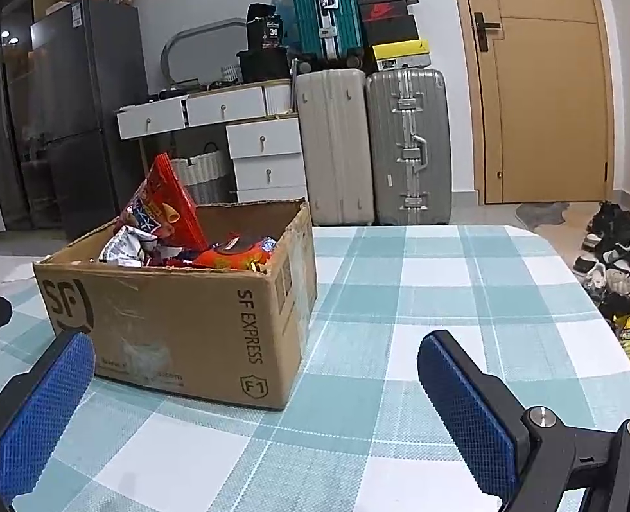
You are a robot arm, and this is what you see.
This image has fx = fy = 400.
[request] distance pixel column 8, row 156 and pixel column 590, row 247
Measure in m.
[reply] 3.37
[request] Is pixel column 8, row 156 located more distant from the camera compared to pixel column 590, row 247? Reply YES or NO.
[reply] YES
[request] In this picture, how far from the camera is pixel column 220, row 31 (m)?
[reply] 1.90
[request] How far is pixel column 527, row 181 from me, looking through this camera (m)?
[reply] 2.03
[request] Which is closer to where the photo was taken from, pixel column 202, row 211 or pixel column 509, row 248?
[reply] pixel column 202, row 211
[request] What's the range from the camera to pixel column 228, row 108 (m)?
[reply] 1.68
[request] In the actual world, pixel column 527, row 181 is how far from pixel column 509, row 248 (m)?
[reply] 1.91
